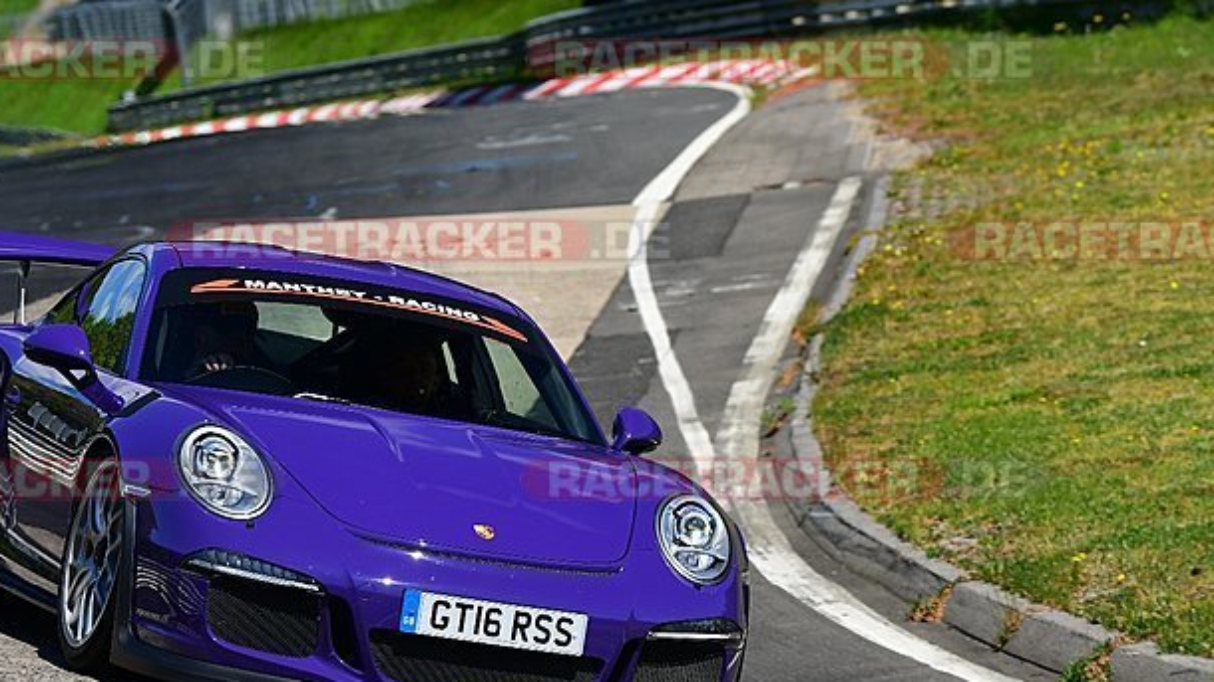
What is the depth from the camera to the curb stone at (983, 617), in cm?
2004.7
